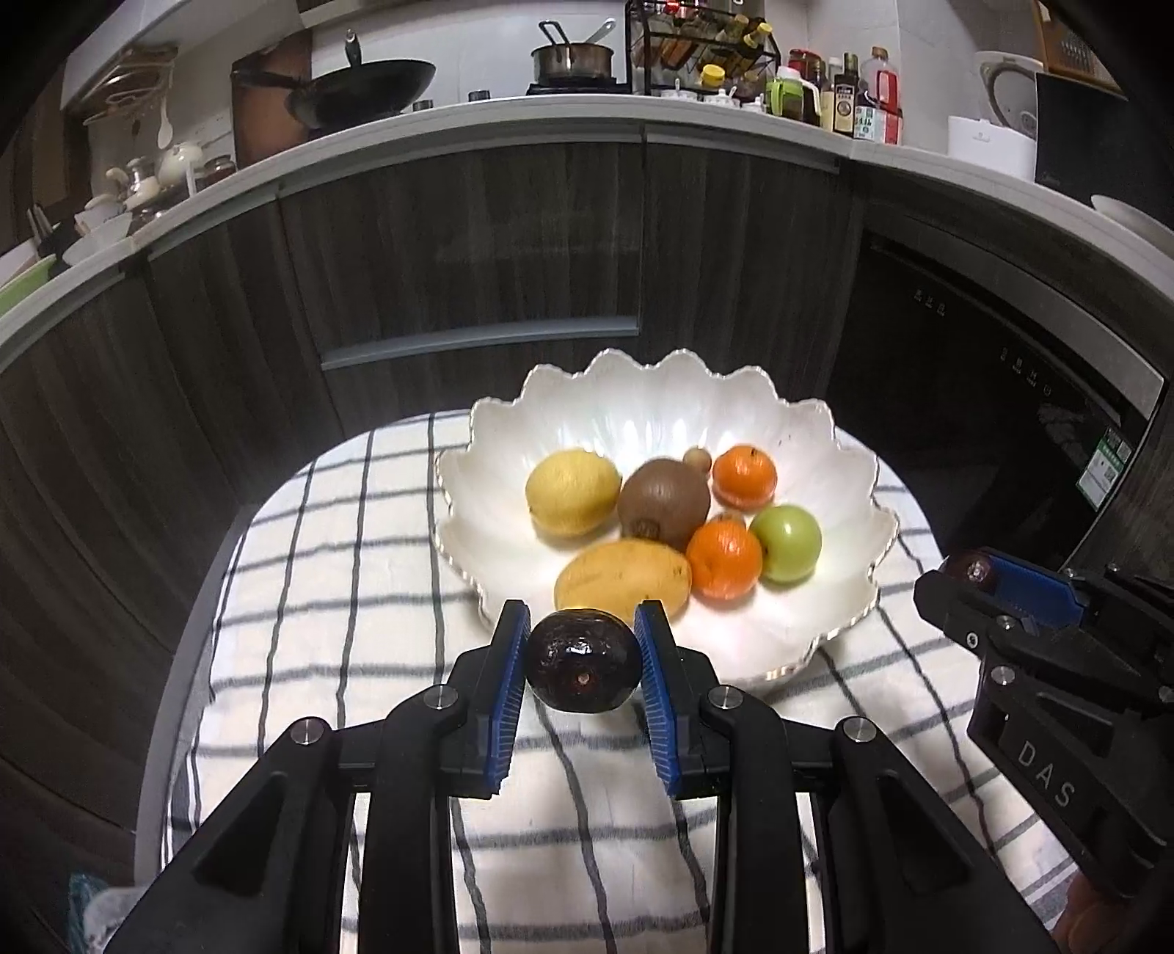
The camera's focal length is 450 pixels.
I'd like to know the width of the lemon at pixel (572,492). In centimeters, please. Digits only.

6

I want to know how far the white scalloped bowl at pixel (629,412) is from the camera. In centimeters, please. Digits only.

37

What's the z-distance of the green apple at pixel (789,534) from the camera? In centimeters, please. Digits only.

25

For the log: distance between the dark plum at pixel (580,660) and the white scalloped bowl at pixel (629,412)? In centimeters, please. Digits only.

29

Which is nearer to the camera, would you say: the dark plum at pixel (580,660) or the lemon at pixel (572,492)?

dark plum

